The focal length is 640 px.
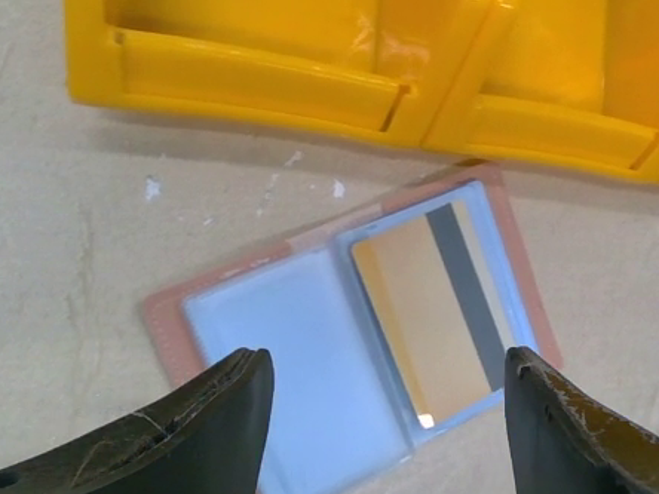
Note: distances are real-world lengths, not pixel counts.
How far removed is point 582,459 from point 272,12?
218 mm

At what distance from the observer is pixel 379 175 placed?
0.269 metres

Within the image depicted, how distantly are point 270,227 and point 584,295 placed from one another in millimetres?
157

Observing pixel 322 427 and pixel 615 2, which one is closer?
pixel 322 427

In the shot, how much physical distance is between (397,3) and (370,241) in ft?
0.308

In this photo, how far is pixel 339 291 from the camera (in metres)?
0.260

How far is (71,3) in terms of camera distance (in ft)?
0.609

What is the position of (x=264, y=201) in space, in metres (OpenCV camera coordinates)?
(-0.024, -0.018, 0.255)

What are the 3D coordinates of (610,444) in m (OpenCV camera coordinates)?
(0.038, 0.027, 0.082)

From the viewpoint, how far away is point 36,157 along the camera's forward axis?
23.2 cm

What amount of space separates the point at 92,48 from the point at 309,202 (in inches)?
3.81

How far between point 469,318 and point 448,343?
1.5cm

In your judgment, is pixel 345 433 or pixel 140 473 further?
pixel 345 433

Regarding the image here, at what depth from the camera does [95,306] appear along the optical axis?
23.8 centimetres

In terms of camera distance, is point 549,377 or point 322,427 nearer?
point 549,377

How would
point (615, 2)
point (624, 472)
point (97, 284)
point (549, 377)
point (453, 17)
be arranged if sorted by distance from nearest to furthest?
point (624, 472) → point (549, 377) → point (453, 17) → point (97, 284) → point (615, 2)

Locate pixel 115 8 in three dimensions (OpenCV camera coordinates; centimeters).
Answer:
(-6.1, -6.9, 19.6)

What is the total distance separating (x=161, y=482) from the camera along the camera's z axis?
8.7cm

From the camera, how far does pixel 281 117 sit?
0.223 m

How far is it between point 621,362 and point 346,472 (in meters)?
0.153

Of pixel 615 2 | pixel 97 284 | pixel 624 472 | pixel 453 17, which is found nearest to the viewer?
pixel 624 472

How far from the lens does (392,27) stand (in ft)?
0.816

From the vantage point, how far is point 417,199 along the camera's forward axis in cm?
27.4
